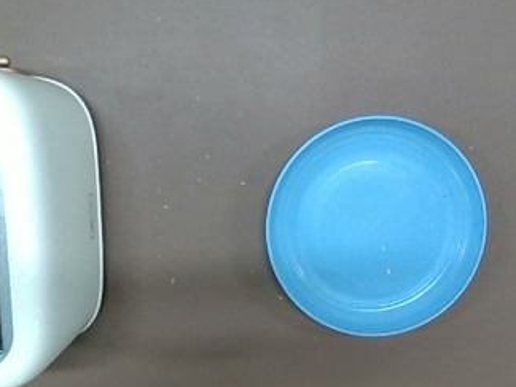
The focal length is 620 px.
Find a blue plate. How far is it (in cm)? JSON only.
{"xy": [376, 226], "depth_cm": 56.7}
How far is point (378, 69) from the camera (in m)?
0.55
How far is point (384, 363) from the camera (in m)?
0.59
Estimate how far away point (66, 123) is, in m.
0.47
